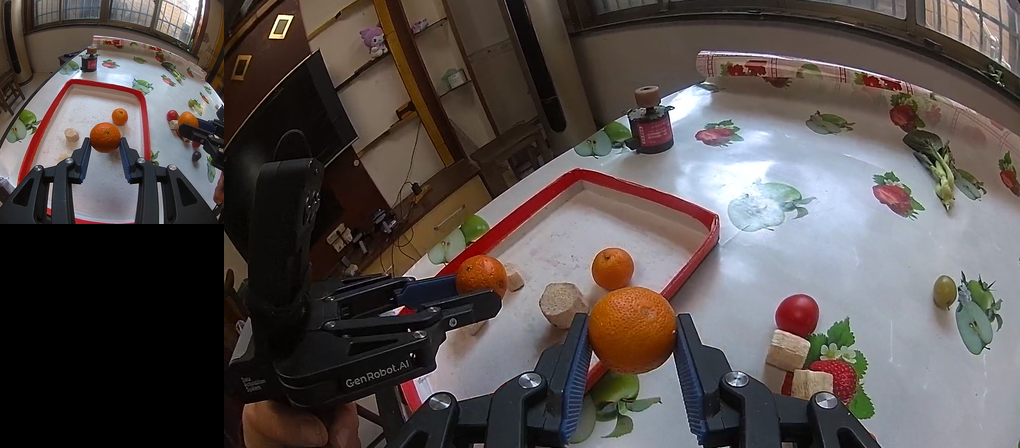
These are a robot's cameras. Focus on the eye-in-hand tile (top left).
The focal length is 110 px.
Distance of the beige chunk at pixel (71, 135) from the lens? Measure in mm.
176mm.
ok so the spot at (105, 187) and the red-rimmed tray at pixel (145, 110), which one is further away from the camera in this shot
The red-rimmed tray at pixel (145, 110).
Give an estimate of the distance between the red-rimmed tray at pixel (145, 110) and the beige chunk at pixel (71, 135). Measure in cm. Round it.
17cm.
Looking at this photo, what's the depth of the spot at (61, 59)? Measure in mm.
1011mm.
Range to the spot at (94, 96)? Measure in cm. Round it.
28cm.
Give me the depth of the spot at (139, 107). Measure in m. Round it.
0.27m.
